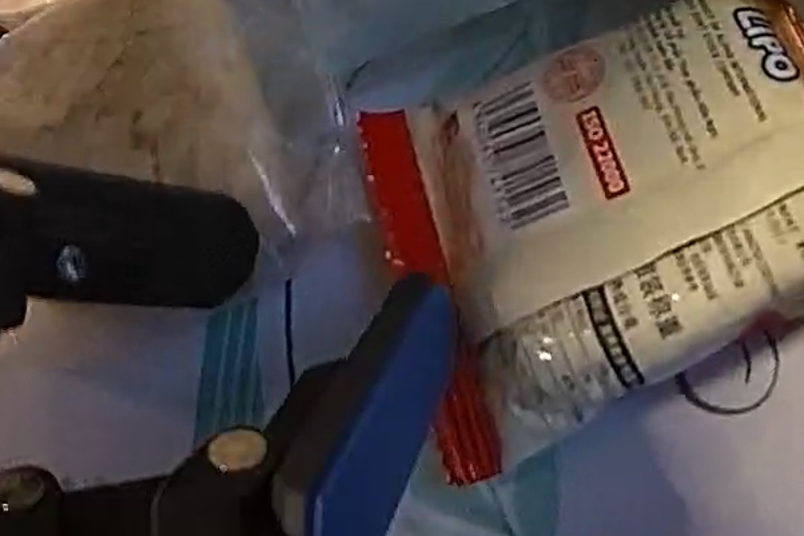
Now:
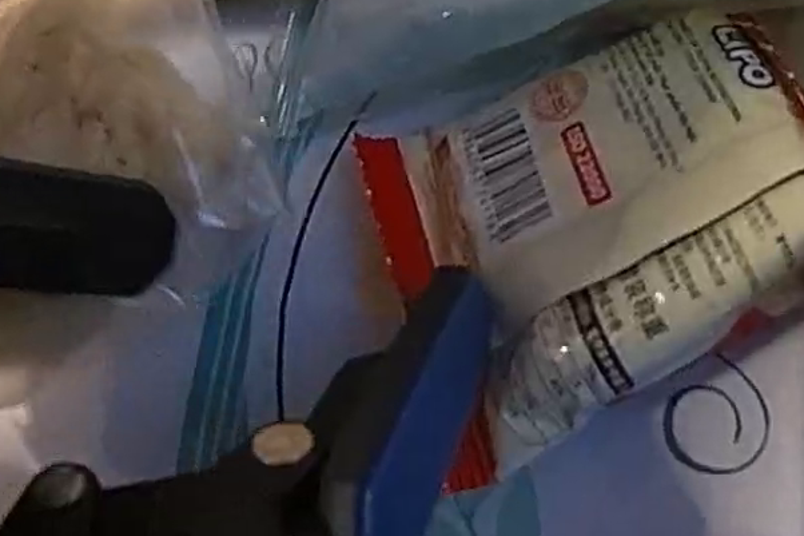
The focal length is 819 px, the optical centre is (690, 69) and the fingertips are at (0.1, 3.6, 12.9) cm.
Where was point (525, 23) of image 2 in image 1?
out of view
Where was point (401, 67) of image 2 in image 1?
[392, 35]
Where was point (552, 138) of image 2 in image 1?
[566, 120]
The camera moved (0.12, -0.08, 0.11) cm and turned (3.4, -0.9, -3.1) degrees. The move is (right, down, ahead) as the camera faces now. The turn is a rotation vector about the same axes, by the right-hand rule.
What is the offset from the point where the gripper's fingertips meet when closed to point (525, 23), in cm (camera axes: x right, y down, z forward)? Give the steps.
In image 1: out of view, so can't triangulate
Depth ~ 13.9 cm
Right of the camera = (x - centre x) * depth / focal length = (525 - 690) * 13.9 / 819 = -2.8 cm
Down from the camera = (y - centre y) * depth / focal length = (23 - 69) * 13.9 / 819 = -0.8 cm
Offset = (right, down, depth) - fingertips = (-2.8, -0.8, 13.9) - (0.1, 3.6, 12.9) = (-2.9, -4.4, 1.0) cm
Would closing now pinch that exact spot? no
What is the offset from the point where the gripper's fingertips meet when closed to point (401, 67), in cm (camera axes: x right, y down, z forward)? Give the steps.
In image 1: (392, 35)
Lens distortion: too large to triangulate
Depth ~ 14.9 cm
Right of the camera ~ -5.5 cm
Down from the camera ~ 0.0 cm
Offset = (right, down, depth) - fingertips = (-5.5, 0.0, 14.9) - (0.1, 3.6, 12.9) = (-5.6, -3.6, 2.0) cm
Would closing now pinch that exact spot? no
